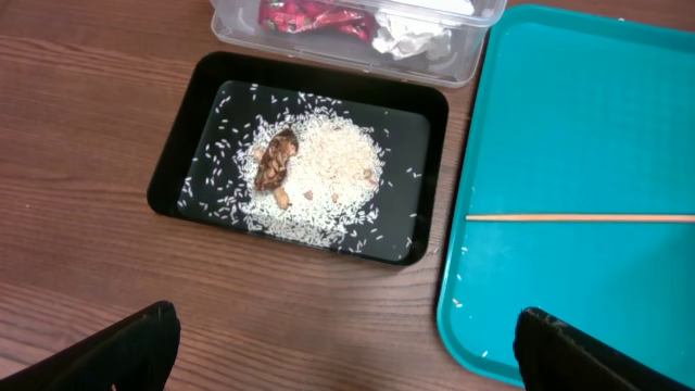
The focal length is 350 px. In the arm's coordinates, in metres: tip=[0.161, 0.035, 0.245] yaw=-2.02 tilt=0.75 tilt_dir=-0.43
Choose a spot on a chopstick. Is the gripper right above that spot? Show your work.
Chopstick: at (541, 216)
Spot straight below the gripper: (350, 309)
Gap right in the image ≈ 0.191 m
Gap up in the image ≈ 0.091 m
Image right, in the arm's axes = (cos(yaw), sin(yaw)) = (cos(-2.02), sin(-2.02)) = (-0.434, -0.901)
Image up, in the arm's axes = (-sin(yaw), cos(yaw)) = (0.901, -0.434)
Move = gap right × image right + gap up × image up = 0.191 × (-0.434, -0.901) + 0.091 × (0.901, -0.434) = (-0.001, -0.212) m
New position = tip + move = (0.161, 0.035) + (-0.001, -0.212) = (0.160, -0.177) m
Length of the move = √((-0.001)² + (-0.212)²) = 0.212 m
Lined up (within 0.02 m)? 0.212 ≥ 0.02, so no
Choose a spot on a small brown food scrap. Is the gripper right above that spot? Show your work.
Small brown food scrap: at (283, 146)
Spot straight below the gripper: (350, 309)
Gap right in the image ≈ -0.071 m
Gap up in the image ≈ 0.162 m
Image right, in the arm's axes = (cos(yaw), sin(yaw)) = (cos(-2.02), sin(-2.02)) = (-0.434, -0.901)
Image up, in the arm's axes = (-sin(yaw), cos(yaw)) = (0.901, -0.434)
Move = gap right × image right + gap up × image up = -0.071 × (-0.434, -0.901) + 0.162 × (0.901, -0.434) = (0.177, -0.006) m
New position = tip + move = (0.161, 0.035) + (0.177, -0.006) = (0.338, 0.029) m
Length of the move = √(0.177² + (-0.006)²) = 0.177 m
Lined up (within 0.02 m)? 0.177 ≥ 0.02, so no
